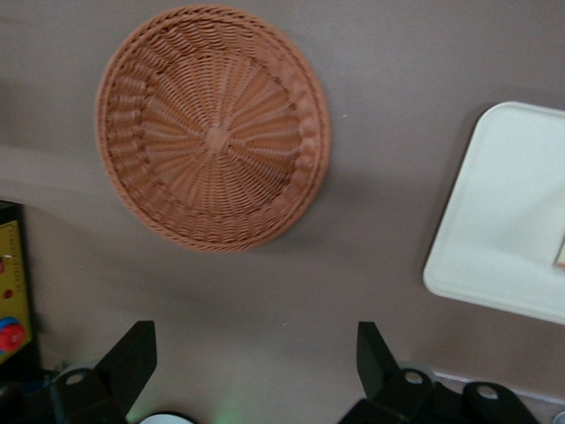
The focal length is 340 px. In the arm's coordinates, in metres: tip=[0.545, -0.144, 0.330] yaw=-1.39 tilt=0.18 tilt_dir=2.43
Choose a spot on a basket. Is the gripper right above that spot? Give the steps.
Basket: at (212, 142)
Spot straight below the gripper: (304, 199)
Error right in the picture ≈ -0.125 m
Error up in the picture ≈ 0.066 m
Picture right, in the arm's axes = (cos(yaw), sin(yaw)) = (cos(-1.39), sin(-1.39)) = (0.180, -0.984)
Picture up, in the arm's axes = (-sin(yaw), cos(yaw)) = (0.984, 0.180)
Move = error right × picture right + error up × picture up = -0.125 × (0.180, -0.984) + 0.066 × (0.984, 0.180) = (0.042, 0.135) m
Target = tip + move = (0.545, -0.144) + (0.042, 0.135) = (0.587, -0.009) m
Distance to move = √(0.042² + 0.135²) = 0.141 m
Lined up (within 0.02 m)? 0.141 ≥ 0.02, so no
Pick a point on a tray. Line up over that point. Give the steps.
Tray: at (503, 222)
Spot straight below the gripper: (304, 199)
Error right in the picture ≈ 0.261 m
Error up in the picture ≈ -0.037 m
Picture right, in the arm's axes = (cos(yaw), sin(yaw)) = (cos(-1.39), sin(-1.39)) = (0.180, -0.984)
Picture up, in the arm's axes = (-sin(yaw), cos(yaw)) = (0.984, 0.180)
Move = error right × picture right + error up × picture up = 0.261 × (0.180, -0.984) + (-0.037) × (0.984, 0.180) = (0.011, -0.263) m
Target = tip + move = (0.545, -0.144) + (0.011, -0.263) = (0.556, -0.407) m
Distance to move = √(0.011² + (-0.263)²) = 0.263 m
Lined up already (within 0.02 m)? 0.263 ≥ 0.02, so no
